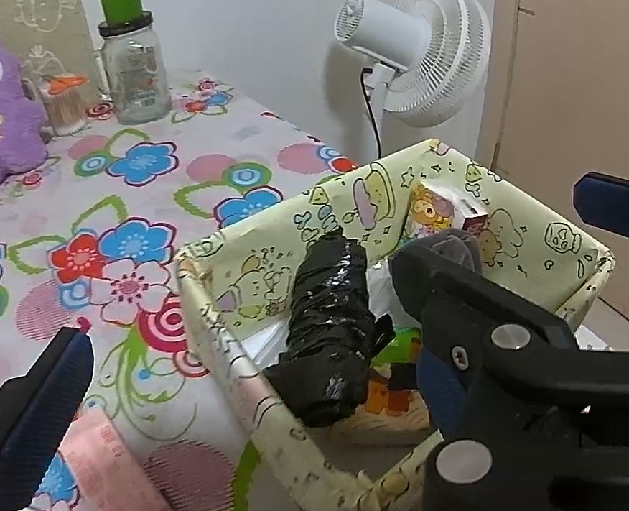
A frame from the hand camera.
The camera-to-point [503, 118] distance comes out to 1215 millimetres.
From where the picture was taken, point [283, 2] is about 711 millimetres away.
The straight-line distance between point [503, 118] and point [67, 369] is 1363 millimetres.
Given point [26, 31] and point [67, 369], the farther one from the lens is point [26, 31].
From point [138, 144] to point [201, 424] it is 374 millimetres.
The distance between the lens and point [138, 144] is 498 millimetres.
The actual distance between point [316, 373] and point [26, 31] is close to 615 millimetres.
